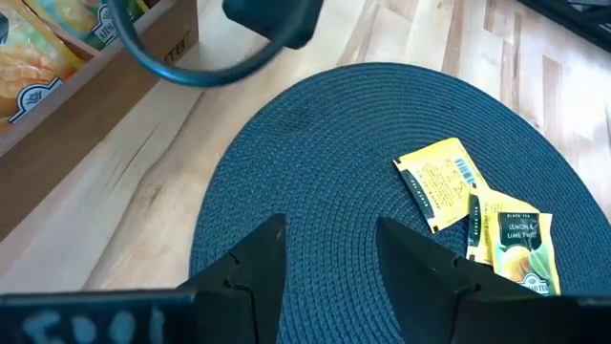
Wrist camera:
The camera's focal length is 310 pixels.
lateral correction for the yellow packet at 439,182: right
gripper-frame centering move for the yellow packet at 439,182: right: 3.8 in and down: 1.4 in
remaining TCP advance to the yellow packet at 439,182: 5.5 in
